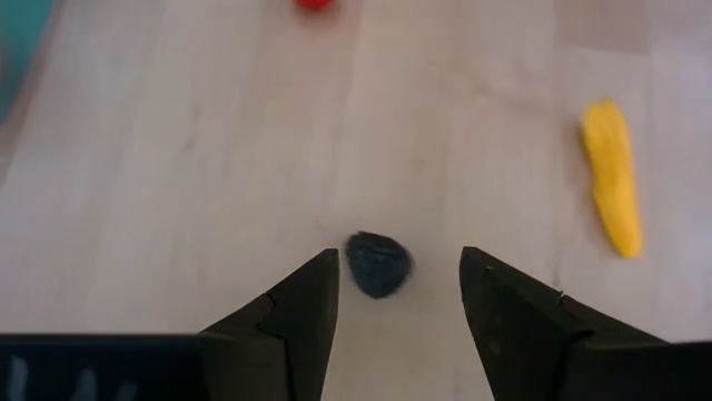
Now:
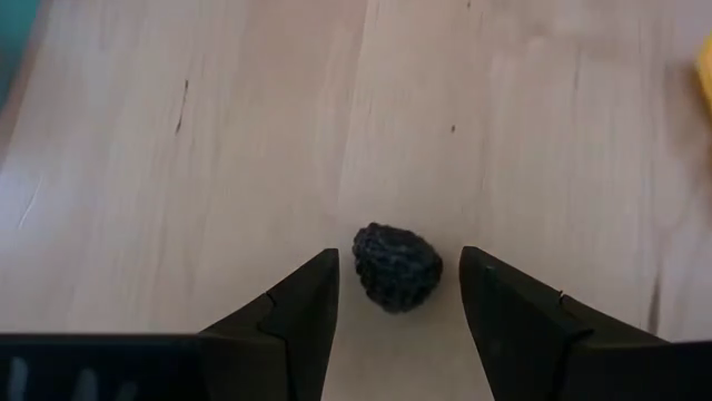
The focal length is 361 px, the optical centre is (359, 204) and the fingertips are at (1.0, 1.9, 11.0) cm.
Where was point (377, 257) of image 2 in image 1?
[365, 256]
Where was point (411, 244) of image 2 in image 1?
[392, 247]
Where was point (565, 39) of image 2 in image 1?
[502, 98]
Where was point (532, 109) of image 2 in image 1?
[478, 149]
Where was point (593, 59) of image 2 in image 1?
[520, 114]
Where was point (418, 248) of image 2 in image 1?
[397, 250]
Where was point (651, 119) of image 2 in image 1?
[555, 161]
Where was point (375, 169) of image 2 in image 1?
[358, 188]
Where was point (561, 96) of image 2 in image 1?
[498, 140]
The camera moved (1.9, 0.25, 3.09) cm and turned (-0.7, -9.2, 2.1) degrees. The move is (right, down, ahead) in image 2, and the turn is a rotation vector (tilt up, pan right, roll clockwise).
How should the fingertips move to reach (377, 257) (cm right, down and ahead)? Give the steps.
Match in image 1: (365, 256)
Lens distortion: small
Corrected for the turn = (365, 256) rotated by (0.7, 9.2, -2.1) degrees = (425, 251)
Shift in x = 425 - 377 = 48 px
Pixels from centre = 425 - 359 = 66 px
Depth = (focal length * move right - pixels from centre * move ahead) / shift = (361 * 1.9 - 66 * 3.09) / 48 = (685.9 - 203.94) / 48 = 481.96 / 48 = 10.0 cm
Right of the camera = (x - centre x) * depth / focal length = (377 - 359) * 10.0 / 361 = 0.5 cm
Down from the camera = (y - centre y) * depth / focal length = (257 - 204) * 10.0 / 361 = 1.5 cm
Offset = (right, down, depth) - fingertips = (0.5, 1.5, 10.0) - (1.0, 1.9, 11.0) = (-0.5, -0.4, -1.0) cm
Between the fingers? yes
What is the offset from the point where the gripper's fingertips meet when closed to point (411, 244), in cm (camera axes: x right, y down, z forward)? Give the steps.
Match in image 1: (392, 247)
Lens distortion: small
Corrected for the turn = (392, 247) rotated by (0.7, 9.2, -2.1) degrees = (453, 241)
Shift in x = 453 - 411 = 42 px
Pixels from centre = 453 - 359 = 94 px
Depth = (focal length * move right - pixels from centre * move ahead) / shift = (361 * 1.9 - 94 * 3.09) / 42 = (685.9 - 290.46) / 42 = 395.44 / 42 = 9.4 cm
Right of the camera = (x - centre x) * depth / focal length = (411 - 359) * 9.4 / 361 = 1.4 cm
Down from the camera = (y - centre y) * depth / focal length = (244 - 204) * 9.4 / 361 = 1.0 cm
Offset = (right, down, depth) - fingertips = (1.4, 1.0, 9.4) - (1.0, 1.9, 11.0) = (0.4, -0.9, -1.6) cm
Between the fingers? maybe
